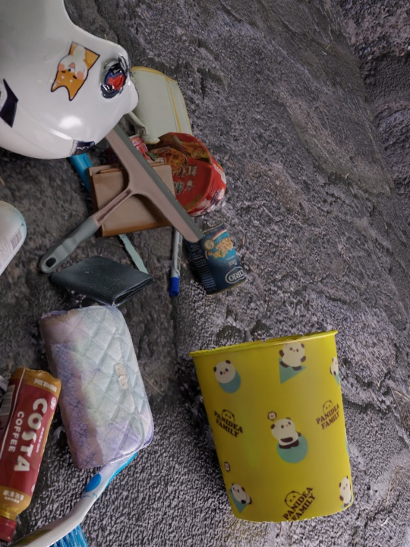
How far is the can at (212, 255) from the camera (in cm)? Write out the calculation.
Opposite edges: (204, 231), (227, 289)
Real size: about 10.9 cm
Size in the image = sqrt((227 - 204)^2 + (289 - 231)^2) = 62 px
Focal length: about 700 px
Distance = focal length * real size / size in the image = 700 * 10.9 / 62 = 123.1 cm
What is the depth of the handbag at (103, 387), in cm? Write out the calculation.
Opposite edges: (79, 308), (118, 460)
Real size: about 19.6 cm
Size in the image = sqrt((118 - 79)^2 + (460 - 308)^2) = 157 px
Distance = focal length * real size / size in the image = 700 * 19.6 / 157 = 87.4 cm
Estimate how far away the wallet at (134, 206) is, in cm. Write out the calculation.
Opposite edges: (91, 195), (174, 195)
Real size: about 12.4 cm
Size in the image = 174 - 91 = 83 px
Distance = focal length * real size / size in the image = 700 * 12.4 / 83 = 104.6 cm
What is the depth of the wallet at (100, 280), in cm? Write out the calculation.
Opposite edges: (49, 276), (152, 280)
Real size: about 14.0 cm
Size in the image = sqrt((152 - 49)^2 + (280 - 276)^2) = 103 px
Distance = focal length * real size / size in the image = 700 * 14.0 / 103 = 95.1 cm
